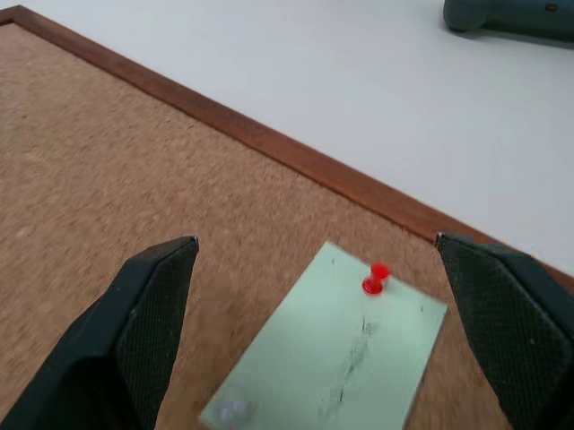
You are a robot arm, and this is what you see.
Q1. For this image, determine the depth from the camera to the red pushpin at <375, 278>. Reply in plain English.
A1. Around 0.123 m.

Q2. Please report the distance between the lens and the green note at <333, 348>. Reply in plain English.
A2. Close to 0.115 m.

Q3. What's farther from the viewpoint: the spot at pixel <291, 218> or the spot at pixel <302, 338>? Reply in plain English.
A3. My answer is the spot at pixel <291, 218>.

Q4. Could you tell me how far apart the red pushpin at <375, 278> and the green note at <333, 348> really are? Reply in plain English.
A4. Roughly 0.028 m in a straight line.

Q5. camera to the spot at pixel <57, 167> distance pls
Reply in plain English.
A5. The spot at pixel <57, 167> sits about 0.159 m away.

